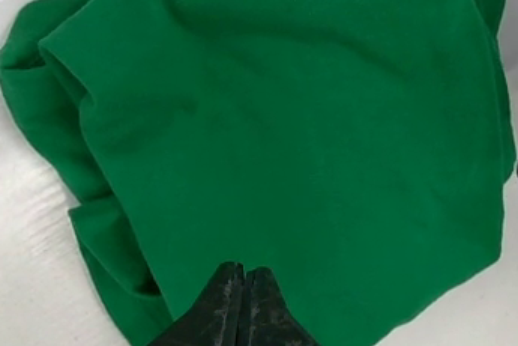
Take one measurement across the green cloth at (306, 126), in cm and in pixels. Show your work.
Real size ≈ 18.1 cm
Endpoints: (76, 232), (494, 40)
Size in pixels = sqrt((494 - 76)^2 + (232 - 40)^2) = 460 px
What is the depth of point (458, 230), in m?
0.265
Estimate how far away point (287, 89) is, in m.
0.206
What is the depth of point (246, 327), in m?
0.098
